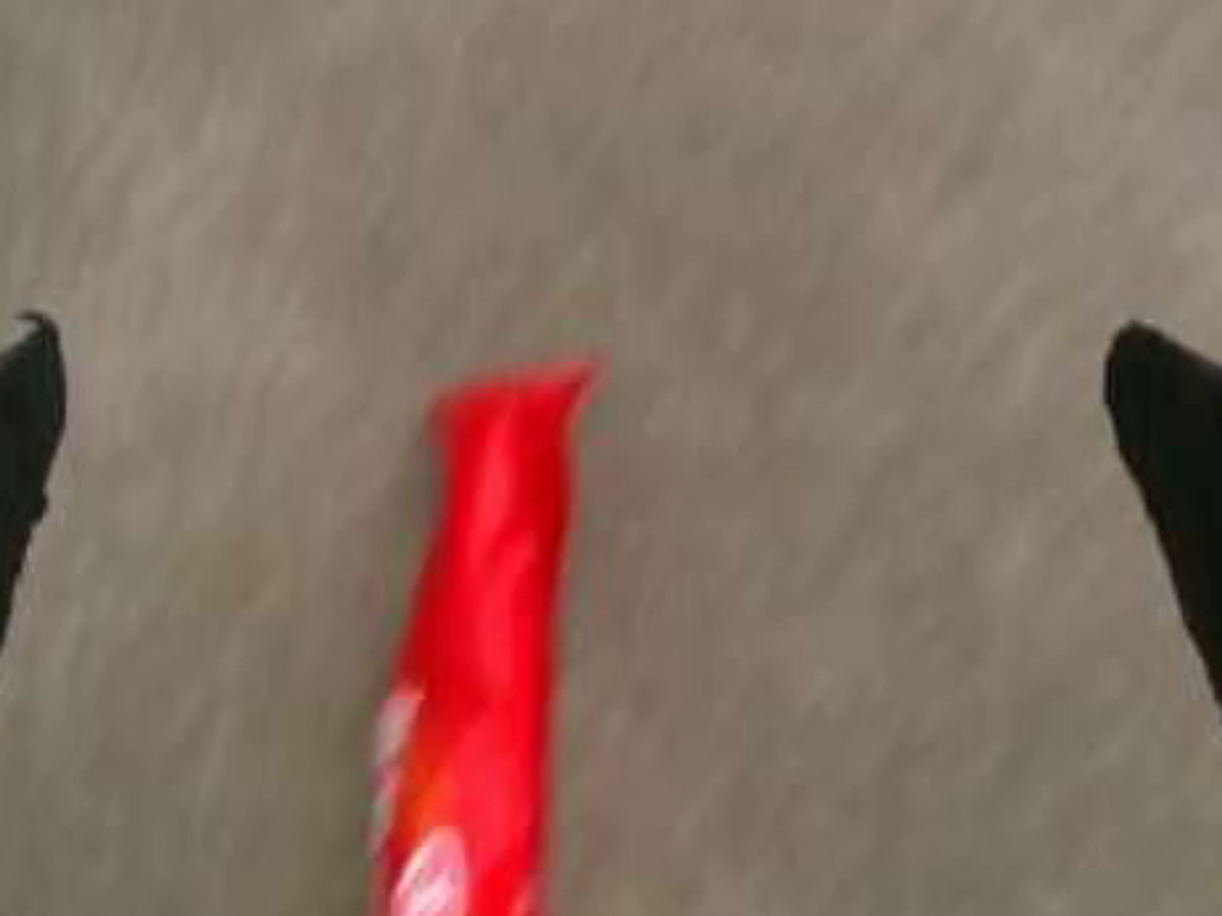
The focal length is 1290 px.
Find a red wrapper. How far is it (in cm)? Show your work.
Position in the image: (460, 835)
Edges: (373, 783), (547, 792)
Size in pixels = √((547 − 373)² + (792 − 783)²) = 174 px
Physical size ≈ 3.8 cm
Depth = focal length × physical size ÷ size in pixels = 1290 × 3.8 ÷ 174 = 28.2 cm
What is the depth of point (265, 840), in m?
0.330
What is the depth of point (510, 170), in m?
0.388
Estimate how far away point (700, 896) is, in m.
0.322
